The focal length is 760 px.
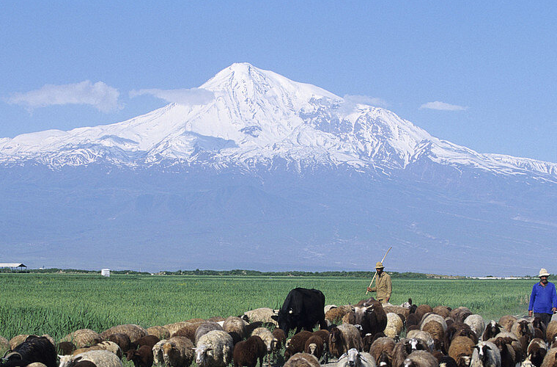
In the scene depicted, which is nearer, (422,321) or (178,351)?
(178,351)

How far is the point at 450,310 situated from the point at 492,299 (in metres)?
20.7

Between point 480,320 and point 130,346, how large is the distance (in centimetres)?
1194

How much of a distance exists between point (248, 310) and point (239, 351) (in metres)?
16.3

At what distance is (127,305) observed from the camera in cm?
3699

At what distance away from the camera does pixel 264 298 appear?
45.6 m

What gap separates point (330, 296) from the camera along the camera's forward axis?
50838mm

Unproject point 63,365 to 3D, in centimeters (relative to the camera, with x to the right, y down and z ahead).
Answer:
(-394, 332, 1366)

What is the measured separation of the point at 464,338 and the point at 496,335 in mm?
2241

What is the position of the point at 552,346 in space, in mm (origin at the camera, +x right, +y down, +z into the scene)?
(6029, 3586, 16541)

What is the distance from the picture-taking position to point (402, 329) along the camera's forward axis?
25779 millimetres

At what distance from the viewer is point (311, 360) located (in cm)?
1312

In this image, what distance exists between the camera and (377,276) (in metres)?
24.6

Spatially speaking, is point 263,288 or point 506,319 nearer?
point 506,319

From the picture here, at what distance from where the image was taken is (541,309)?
1940 centimetres

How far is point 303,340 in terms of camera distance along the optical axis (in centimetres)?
1792

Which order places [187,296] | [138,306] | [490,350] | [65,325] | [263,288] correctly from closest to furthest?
[490,350]
[65,325]
[138,306]
[187,296]
[263,288]

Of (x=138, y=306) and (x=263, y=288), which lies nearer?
(x=138, y=306)

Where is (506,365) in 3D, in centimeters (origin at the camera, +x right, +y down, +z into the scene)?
(496, 395, 1637)

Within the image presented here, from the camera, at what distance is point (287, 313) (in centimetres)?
2308

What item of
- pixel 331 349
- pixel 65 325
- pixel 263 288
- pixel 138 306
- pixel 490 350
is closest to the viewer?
pixel 490 350

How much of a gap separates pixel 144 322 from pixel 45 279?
56.2 meters

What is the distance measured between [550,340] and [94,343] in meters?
12.2
